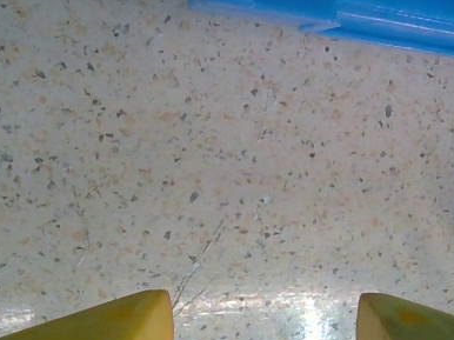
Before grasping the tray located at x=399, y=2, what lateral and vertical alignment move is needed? right 4.0 cm and up 4.9 cm
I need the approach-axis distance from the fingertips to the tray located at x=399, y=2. 7.7 cm
